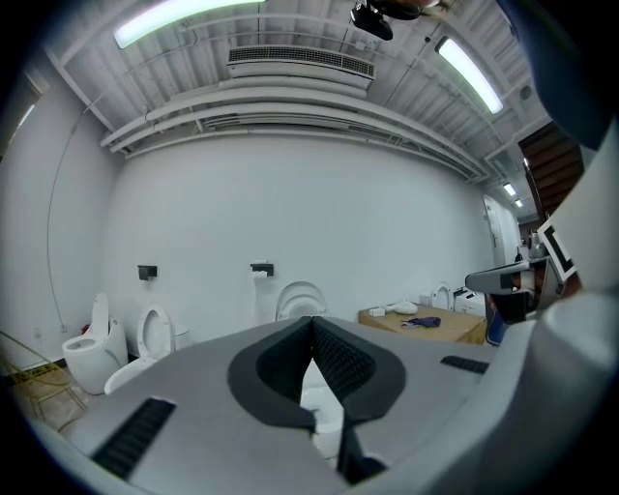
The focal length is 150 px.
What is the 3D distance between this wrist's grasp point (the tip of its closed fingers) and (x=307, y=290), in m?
0.912

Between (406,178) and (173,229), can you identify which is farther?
(406,178)

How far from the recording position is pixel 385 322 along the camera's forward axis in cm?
89.1

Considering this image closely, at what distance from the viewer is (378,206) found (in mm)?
1396

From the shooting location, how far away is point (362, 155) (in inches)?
57.79

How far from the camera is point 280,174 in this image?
1.272 meters

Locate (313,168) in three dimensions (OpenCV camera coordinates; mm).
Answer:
(45, -775, 1335)

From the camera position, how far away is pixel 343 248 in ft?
4.159

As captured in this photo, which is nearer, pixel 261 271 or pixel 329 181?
pixel 261 271

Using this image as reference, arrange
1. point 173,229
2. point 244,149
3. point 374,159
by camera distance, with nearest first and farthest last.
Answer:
point 173,229 → point 244,149 → point 374,159

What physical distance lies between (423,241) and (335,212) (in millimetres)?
1121

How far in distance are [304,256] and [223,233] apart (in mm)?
704

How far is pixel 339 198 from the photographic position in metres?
1.332

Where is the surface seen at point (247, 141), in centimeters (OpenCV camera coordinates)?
(-64.9, -110.7, 126.4)

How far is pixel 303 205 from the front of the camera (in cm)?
126.3

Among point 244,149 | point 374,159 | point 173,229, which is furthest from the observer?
point 374,159

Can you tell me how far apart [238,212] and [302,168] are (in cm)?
72.6

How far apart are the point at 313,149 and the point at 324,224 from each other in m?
0.846

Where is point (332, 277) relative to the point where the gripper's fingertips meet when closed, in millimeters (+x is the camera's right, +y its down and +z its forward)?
(186, 208, 1105)

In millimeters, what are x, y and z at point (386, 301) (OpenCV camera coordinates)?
(743, 521, 1268)

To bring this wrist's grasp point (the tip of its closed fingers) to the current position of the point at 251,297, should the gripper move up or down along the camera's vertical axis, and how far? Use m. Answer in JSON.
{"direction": "down", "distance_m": 0.347}

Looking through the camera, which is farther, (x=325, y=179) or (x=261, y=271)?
(x=325, y=179)

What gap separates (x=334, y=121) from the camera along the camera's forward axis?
126.6 centimetres

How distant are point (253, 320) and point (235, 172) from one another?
1327 mm

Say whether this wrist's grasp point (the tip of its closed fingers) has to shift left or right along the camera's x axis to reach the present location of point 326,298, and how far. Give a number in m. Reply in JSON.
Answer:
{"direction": "right", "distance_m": 0.136}

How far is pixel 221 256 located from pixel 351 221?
117.3 cm

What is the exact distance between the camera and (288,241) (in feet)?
3.934
